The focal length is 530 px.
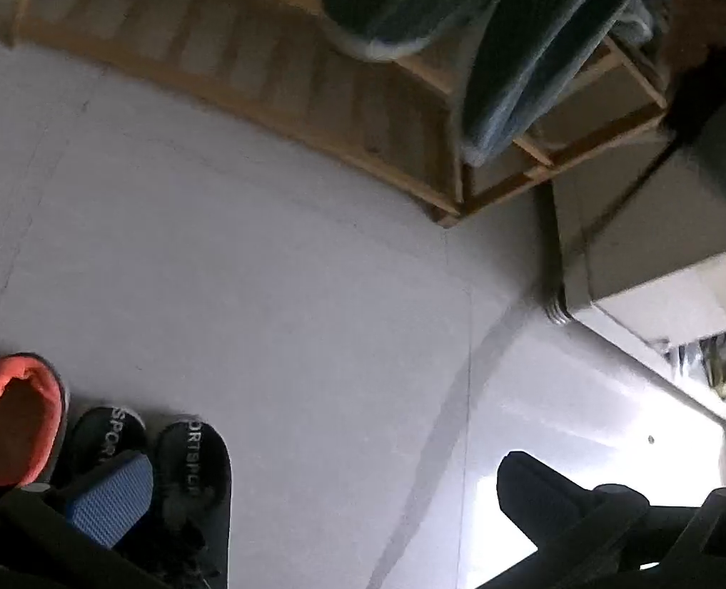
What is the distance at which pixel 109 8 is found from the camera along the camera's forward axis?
56.1 centimetres

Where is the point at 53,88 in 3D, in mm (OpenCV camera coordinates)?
(-354, -248, 516)

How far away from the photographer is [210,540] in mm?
428

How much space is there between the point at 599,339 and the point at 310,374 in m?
0.72

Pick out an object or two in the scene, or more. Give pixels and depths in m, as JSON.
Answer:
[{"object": "rack", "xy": [246, 28], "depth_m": 0.687}, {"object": "grey cabinet", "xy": [667, 242], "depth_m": 0.771}]

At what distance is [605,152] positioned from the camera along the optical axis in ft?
3.02

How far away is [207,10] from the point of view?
0.66 m

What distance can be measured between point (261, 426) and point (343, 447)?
4.22 inches

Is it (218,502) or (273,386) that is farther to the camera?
(273,386)

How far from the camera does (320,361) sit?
623mm

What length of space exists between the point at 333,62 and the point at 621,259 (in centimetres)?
57.2

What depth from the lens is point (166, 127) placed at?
59.4cm

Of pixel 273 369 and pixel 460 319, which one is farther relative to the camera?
pixel 460 319

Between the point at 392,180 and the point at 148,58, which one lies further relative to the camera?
the point at 392,180

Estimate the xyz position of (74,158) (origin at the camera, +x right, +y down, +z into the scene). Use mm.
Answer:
(-311, -154, 510)

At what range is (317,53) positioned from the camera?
0.76m

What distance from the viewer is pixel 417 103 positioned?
86.8cm

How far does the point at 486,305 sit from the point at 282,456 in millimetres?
439
